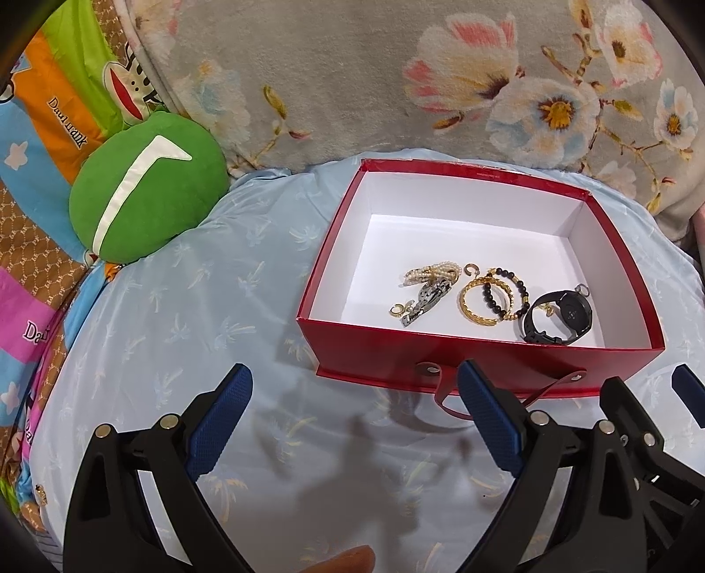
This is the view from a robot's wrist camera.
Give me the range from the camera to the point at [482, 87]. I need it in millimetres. 294 mm.
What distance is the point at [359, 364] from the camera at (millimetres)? 210 mm.
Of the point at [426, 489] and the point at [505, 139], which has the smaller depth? The point at [426, 489].
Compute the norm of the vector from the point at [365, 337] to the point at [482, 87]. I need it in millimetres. 402 mm.
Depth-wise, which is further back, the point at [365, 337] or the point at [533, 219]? The point at [533, 219].
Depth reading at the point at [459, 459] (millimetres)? 176 mm.
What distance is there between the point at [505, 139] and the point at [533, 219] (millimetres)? 167 mm.
